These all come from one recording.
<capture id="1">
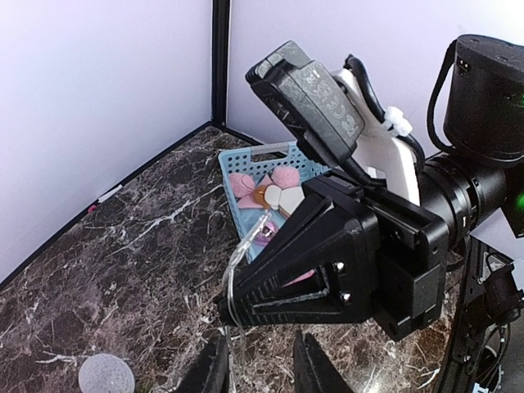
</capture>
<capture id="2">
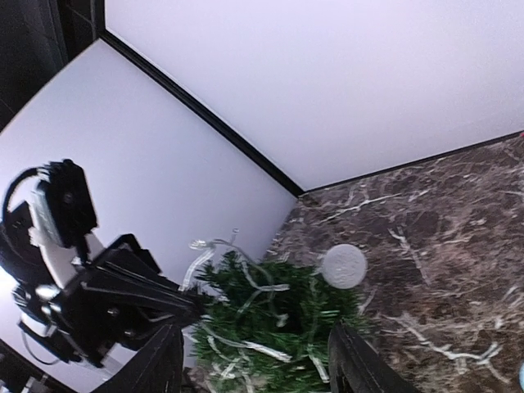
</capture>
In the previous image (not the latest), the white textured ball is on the left.
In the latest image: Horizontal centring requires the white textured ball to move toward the left.
